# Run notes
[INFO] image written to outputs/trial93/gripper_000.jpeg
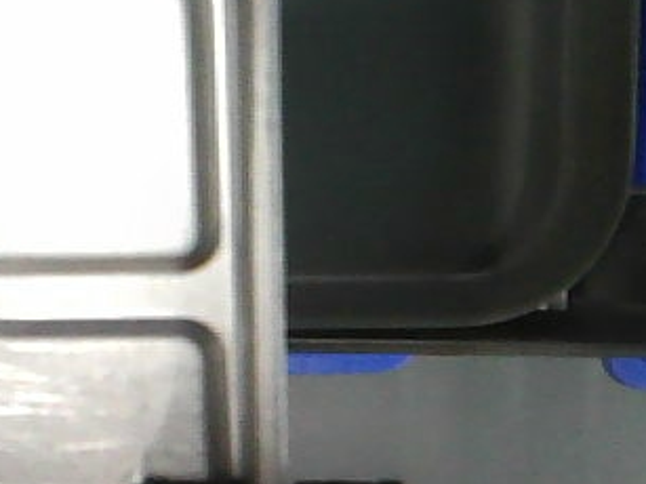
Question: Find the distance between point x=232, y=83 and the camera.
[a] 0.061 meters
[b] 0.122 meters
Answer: [b]

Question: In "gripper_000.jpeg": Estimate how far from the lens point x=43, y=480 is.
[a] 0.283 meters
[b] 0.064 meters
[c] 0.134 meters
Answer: [c]

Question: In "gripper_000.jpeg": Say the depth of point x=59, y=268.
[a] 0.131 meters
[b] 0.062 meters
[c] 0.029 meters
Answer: [a]

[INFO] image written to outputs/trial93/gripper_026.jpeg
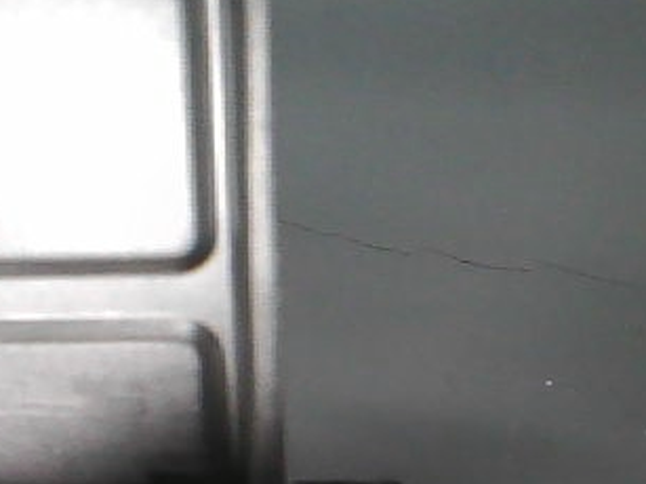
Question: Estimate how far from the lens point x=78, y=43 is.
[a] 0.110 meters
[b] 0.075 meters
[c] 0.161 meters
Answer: [a]

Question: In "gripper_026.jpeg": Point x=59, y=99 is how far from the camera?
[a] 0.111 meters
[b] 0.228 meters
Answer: [a]

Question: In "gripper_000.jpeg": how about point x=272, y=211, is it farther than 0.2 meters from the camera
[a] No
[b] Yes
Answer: [a]

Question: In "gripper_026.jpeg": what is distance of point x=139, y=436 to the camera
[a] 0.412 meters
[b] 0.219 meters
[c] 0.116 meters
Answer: [c]

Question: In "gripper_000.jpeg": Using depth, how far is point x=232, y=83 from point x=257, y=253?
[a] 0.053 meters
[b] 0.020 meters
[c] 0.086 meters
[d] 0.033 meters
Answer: [b]

